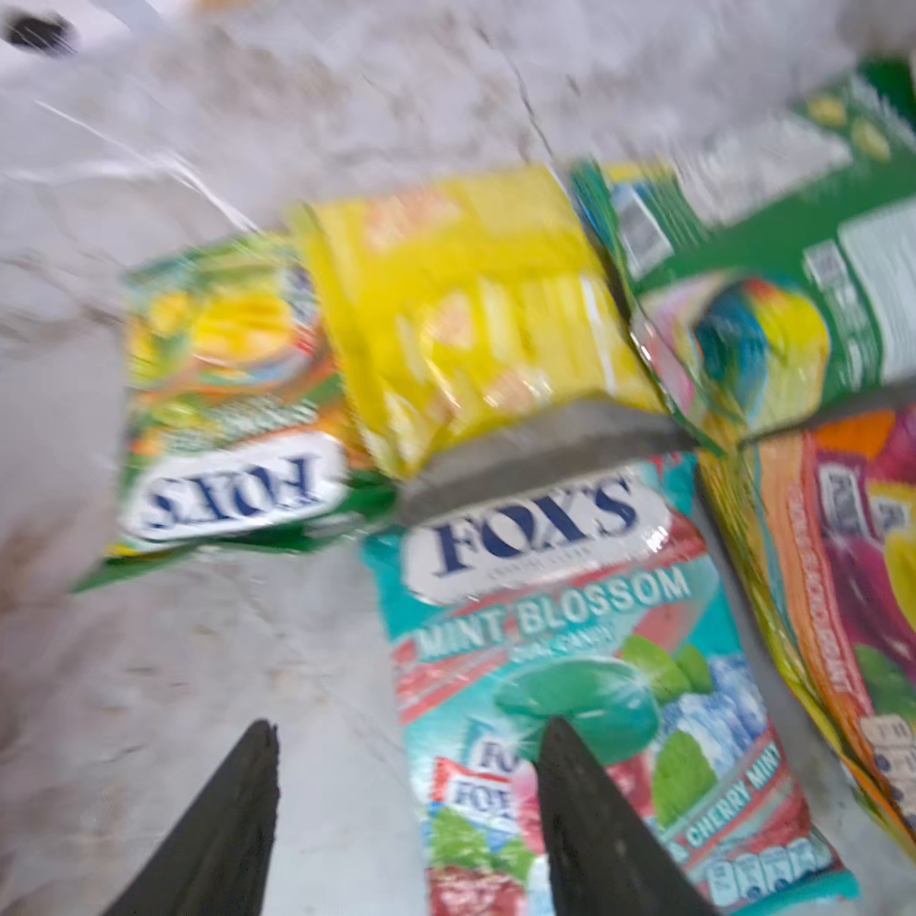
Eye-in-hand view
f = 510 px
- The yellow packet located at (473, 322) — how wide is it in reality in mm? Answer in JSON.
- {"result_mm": 110}
